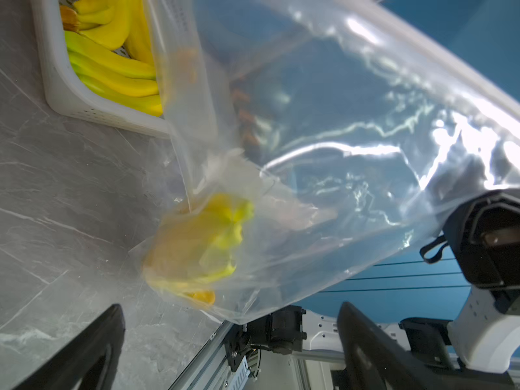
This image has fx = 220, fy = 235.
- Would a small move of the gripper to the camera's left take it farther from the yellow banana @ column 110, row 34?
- no
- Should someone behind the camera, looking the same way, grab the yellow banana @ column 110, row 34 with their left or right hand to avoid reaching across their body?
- left
